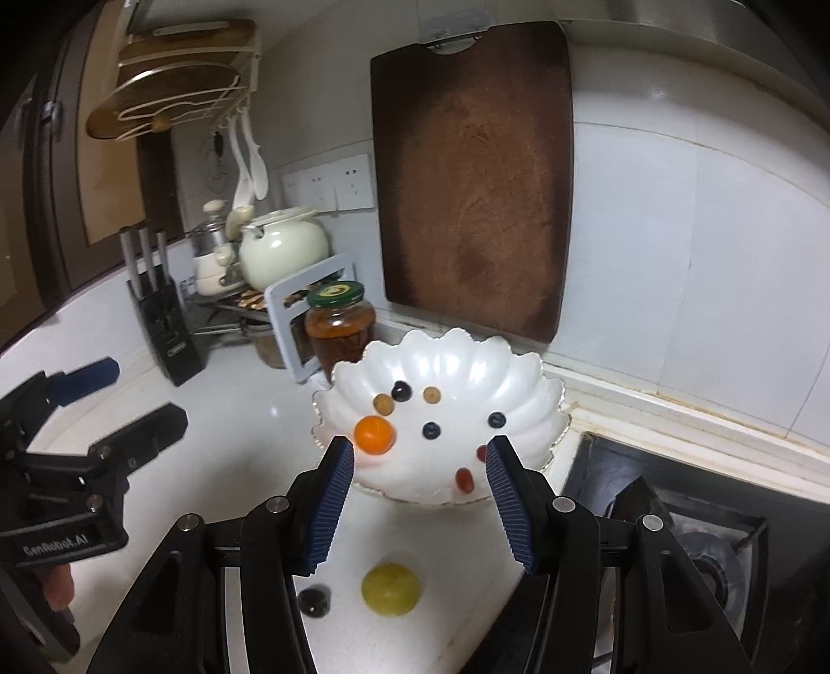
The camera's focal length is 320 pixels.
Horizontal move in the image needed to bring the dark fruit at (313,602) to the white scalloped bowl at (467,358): right.
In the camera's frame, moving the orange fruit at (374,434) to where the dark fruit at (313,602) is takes 3.8 centimetres to the left, 11.6 centimetres down and 14.2 centimetres back.
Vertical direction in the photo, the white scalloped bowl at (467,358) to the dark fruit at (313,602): down.
